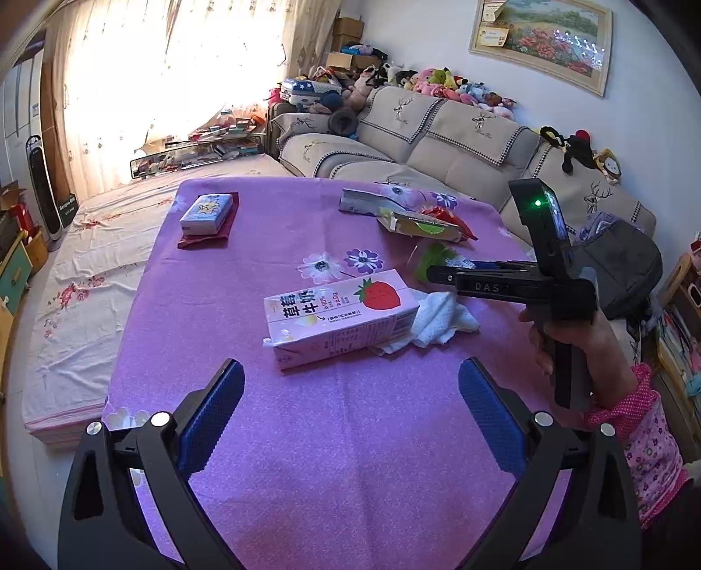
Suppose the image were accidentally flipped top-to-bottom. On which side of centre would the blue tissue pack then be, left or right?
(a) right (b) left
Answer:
b
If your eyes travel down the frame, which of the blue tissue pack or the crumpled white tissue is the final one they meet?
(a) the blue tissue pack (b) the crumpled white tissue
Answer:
b
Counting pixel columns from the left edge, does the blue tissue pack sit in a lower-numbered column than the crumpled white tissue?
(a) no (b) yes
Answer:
b
